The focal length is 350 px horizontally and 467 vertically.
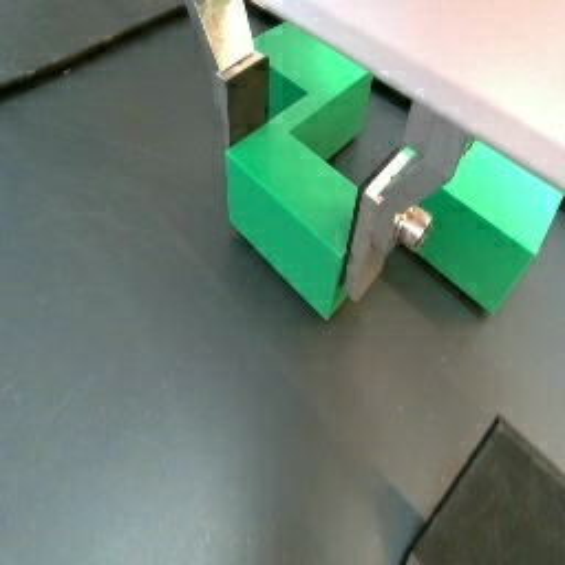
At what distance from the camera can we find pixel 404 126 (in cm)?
22.3

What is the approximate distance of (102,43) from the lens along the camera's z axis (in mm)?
236

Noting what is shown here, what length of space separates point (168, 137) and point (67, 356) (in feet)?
0.363

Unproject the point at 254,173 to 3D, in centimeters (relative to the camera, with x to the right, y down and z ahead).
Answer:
(-0.9, -3.6, 15.0)

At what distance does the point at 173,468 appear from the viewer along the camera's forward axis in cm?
11.8

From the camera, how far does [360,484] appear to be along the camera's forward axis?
120 mm

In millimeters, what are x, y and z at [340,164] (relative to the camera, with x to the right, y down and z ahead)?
(38, -53, 202)

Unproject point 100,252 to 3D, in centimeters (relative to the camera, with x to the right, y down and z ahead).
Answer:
(-8.1, -1.1, 15.9)

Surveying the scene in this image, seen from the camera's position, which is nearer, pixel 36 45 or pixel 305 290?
pixel 305 290

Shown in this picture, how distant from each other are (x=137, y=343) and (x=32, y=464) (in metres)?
0.045

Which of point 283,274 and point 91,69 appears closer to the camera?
point 283,274

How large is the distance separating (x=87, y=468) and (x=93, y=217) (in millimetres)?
93

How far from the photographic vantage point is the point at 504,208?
5.91 inches

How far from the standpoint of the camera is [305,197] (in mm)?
145

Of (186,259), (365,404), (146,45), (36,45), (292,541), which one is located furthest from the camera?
(146,45)

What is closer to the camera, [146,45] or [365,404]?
[365,404]

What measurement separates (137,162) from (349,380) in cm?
14.2

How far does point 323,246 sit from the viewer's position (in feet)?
0.442

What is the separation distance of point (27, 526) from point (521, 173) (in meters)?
0.224

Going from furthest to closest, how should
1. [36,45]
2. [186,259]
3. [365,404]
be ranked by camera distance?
[36,45]
[186,259]
[365,404]

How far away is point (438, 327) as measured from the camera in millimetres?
152

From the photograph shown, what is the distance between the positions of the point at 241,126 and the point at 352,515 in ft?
0.418

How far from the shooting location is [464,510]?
0.317ft
